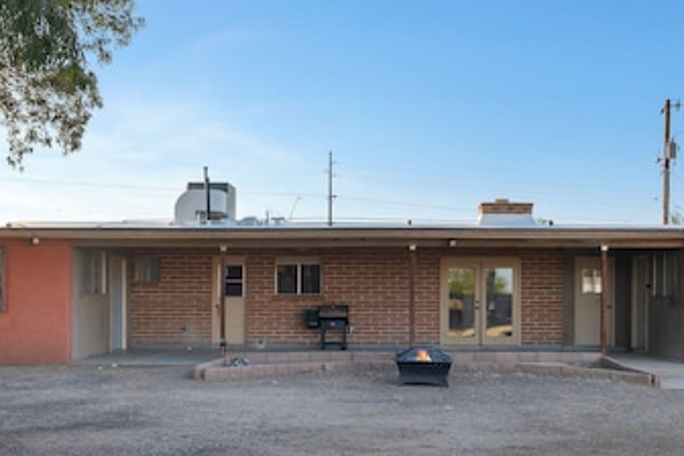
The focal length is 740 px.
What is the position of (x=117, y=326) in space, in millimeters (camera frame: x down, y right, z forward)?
(2284, -5069, 16982)

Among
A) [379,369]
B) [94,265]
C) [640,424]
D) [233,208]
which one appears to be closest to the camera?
[640,424]

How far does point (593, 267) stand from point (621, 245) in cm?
265

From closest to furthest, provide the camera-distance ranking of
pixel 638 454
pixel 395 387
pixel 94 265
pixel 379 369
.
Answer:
pixel 638 454, pixel 395 387, pixel 379 369, pixel 94 265

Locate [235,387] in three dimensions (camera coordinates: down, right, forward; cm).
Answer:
(245, -161, 1117)

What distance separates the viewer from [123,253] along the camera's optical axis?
55.9ft

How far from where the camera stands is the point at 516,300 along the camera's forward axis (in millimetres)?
16443

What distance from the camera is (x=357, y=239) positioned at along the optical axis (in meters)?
14.3

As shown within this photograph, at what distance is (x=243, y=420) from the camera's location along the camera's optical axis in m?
8.31

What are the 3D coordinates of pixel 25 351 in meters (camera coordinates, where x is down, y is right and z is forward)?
(2.39, -6.02, 14.39)

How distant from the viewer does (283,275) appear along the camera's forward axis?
55.6ft

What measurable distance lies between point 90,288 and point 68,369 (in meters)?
2.54

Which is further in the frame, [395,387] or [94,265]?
[94,265]

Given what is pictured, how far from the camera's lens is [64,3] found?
21.1 ft

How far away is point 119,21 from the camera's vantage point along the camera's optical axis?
36.0 ft

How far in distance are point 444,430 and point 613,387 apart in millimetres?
4542

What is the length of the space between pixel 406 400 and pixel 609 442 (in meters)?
3.46

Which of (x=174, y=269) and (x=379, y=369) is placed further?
(x=174, y=269)

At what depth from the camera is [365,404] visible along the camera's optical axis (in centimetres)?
951

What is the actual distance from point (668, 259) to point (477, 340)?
4.45 metres

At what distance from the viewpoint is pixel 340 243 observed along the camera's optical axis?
14.7 metres

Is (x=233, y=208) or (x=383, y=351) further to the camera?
(x=233, y=208)

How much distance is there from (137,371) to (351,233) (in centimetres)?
457
